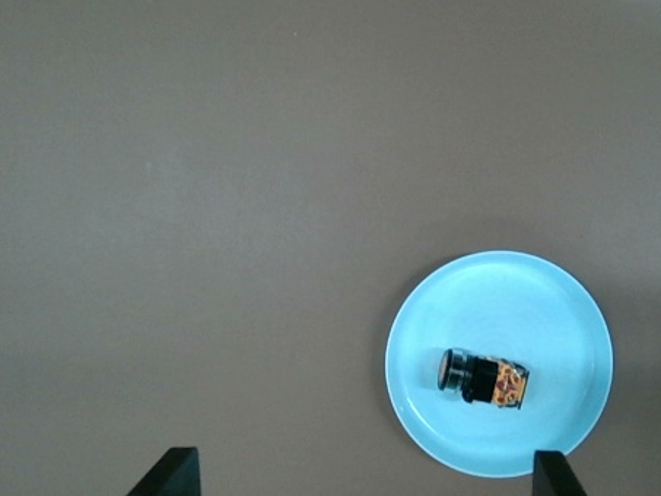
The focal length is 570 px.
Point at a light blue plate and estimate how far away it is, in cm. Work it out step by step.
Pixel: (511, 305)
Endpoints: (397, 415), (598, 311)
Span in the image = √((598 - 397)² + (415 - 311)²) = 226 px
Physical span ≈ 18.5 cm
Distance = focal length · physical span / span in the image = 570 · 18.5 / 226 = 46.7 cm
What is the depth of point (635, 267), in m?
0.479
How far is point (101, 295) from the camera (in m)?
0.473
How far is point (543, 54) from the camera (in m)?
0.473
